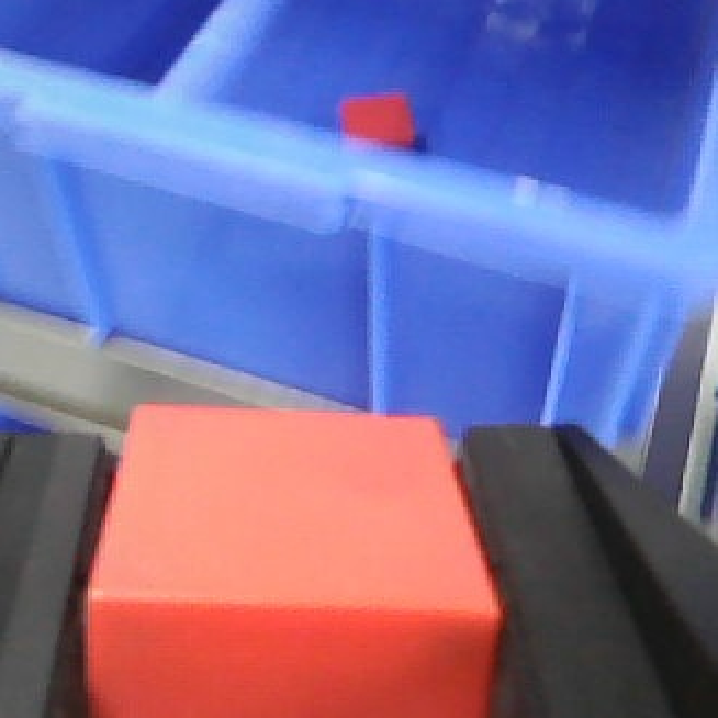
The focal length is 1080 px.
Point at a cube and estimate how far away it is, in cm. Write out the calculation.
Pixel: (295, 604)
Edge pixels: (88, 588), (492, 588)
Apparent span = 492 - 88 = 404 px
Physical span ≈ 3.3 cm
Depth = focal length × physical span / apparent span = 1080 × 3.3 / 404 = 8.8 cm
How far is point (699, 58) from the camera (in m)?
0.624
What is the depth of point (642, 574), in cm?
8.5
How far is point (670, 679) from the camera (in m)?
0.078
